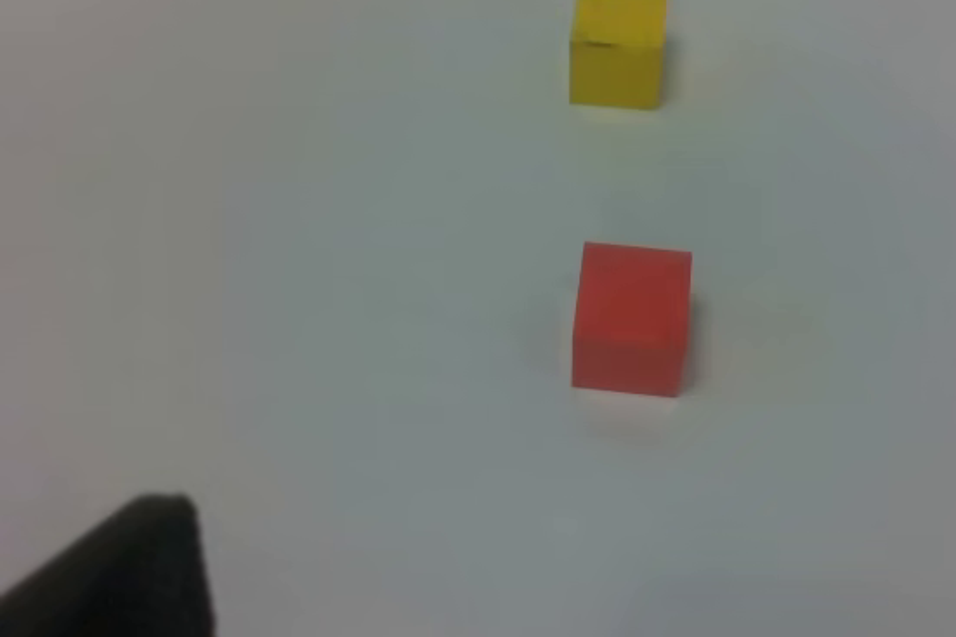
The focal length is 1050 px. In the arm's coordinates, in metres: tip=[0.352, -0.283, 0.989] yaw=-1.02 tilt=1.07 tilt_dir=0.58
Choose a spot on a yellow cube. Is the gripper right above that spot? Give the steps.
Yellow cube: pixel (620, 44)
Where the gripper would land: below the image
Gap right in the image ≈ 0.025 m
Gap up in the image ≈ 0.303 m
Image right, in the arm's axes = (cos(yaw), sin(yaw)) = (cos(-1.02), sin(-1.02)) = (0.523, -0.852)
Image up, in the arm's axes = (-sin(yaw), cos(yaw)) = (0.852, 0.523)
Move = gap right × image right + gap up × image up = 0.025 × (0.523, -0.852) + 0.303 × (0.852, 0.523) = (0.271, 0.137) m
New position = tip + move = (0.352, -0.283) + (0.271, 0.137) = (0.623, -0.146) m
Distance to move = √(0.271² + 0.137²) = 0.304 m
Lined up (within 0.02 m)? 0.304 ≥ 0.02, so no
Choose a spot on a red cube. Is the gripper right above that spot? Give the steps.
Red cube: pixel (630, 318)
Where the gripper would land: below the image
Gap right in the image ≈ 0.022 m
Gap up in the image ≈ 0.165 m
Image right, in the arm's axes = (cos(yaw), sin(yaw)) = (cos(-1.02), sin(-1.02)) = (0.523, -0.852)
Image up, in the arm's axes = (-sin(yaw), cos(yaw)) = (0.852, 0.523)
Move = gap right × image right + gap up × image up = 0.022 × (0.523, -0.852) + 0.165 × (0.852, 0.523) = (0.152, 0.068) m
New position = tip + move = (0.352, -0.283) + (0.152, 0.068) = (0.504, -0.215) m
Distance to move = √(0.152² + 0.068²) = 0.167 m
Lined up (within 0.02 m)? 0.167 ≥ 0.02, so no
